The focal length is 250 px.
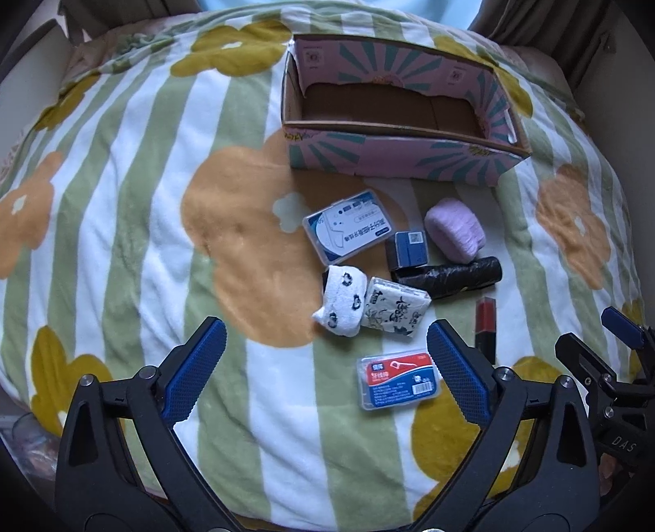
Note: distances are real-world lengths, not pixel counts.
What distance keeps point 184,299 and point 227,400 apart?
0.420 ft

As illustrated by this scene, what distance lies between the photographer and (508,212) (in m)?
0.300

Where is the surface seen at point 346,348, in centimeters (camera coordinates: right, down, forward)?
(2.3, 8.7, 26.3)

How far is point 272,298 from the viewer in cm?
26.9

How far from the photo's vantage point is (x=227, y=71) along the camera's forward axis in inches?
12.80

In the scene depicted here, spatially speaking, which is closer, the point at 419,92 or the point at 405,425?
the point at 405,425

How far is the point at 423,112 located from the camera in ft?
1.041

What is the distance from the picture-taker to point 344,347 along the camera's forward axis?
26.3 cm

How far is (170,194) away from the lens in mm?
289

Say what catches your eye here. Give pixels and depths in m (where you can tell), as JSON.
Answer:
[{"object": "small blue box", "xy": [407, 250], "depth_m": 0.264}, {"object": "bed", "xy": [123, 229], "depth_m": 0.283}, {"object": "rolled white sock", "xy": [342, 301], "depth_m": 0.249}, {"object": "cardboard box", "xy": [393, 158]}, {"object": "black roll", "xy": [450, 274], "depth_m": 0.266}, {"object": "patterned tissue pack", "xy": [395, 309], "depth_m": 0.251}]

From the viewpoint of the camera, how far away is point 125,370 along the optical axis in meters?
0.250

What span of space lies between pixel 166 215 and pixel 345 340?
27.9 centimetres

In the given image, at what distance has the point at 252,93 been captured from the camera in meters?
0.317

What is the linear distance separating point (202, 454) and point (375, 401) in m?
0.223

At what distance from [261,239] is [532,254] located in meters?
0.391

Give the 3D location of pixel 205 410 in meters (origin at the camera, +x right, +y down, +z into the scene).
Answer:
(-0.141, 0.168, 0.237)
